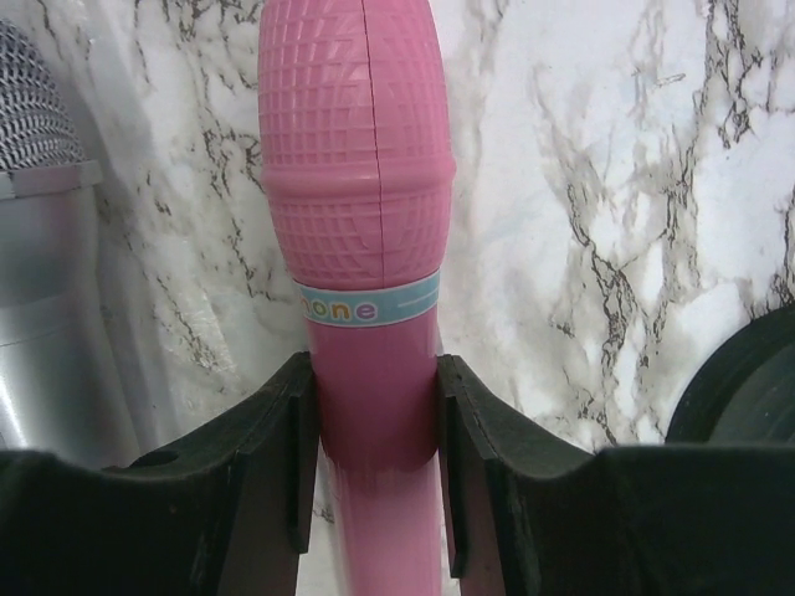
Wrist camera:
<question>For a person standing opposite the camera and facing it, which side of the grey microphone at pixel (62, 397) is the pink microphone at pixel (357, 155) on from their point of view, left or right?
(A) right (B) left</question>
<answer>(B)</answer>
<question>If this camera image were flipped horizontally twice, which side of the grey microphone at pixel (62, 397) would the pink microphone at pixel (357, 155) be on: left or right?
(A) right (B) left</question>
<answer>(A)</answer>
